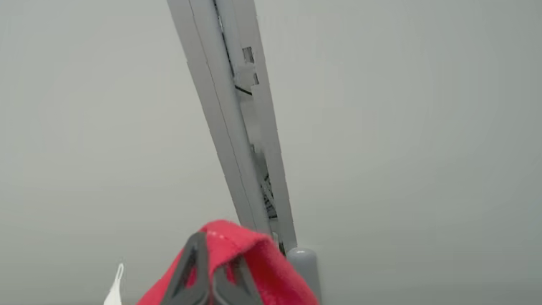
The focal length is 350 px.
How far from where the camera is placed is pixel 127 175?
1.265 feet

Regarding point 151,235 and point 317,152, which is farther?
point 151,235

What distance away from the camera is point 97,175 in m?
0.386

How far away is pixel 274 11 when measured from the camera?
305mm

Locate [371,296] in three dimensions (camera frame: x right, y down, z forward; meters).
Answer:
(0.132, 0.191, 0.485)

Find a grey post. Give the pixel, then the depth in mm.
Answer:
(235, 103), 351 mm

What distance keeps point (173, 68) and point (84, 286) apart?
1.280ft

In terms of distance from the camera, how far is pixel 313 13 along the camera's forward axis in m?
0.306

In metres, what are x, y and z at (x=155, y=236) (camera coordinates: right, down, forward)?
(-0.149, 0.110, 0.436)

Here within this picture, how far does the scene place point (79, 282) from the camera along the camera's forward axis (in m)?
0.492

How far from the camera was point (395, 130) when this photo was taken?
1.170ft

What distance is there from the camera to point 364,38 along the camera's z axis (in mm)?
315

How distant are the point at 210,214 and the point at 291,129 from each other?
0.468 feet

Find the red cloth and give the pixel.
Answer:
(278,296)

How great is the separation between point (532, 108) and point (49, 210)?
0.524m

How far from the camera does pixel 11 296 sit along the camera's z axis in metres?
0.523

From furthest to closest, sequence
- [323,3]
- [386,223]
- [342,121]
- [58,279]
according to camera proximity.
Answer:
[58,279] → [386,223] → [342,121] → [323,3]

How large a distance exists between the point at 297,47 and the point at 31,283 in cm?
53.7

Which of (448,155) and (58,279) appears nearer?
(448,155)
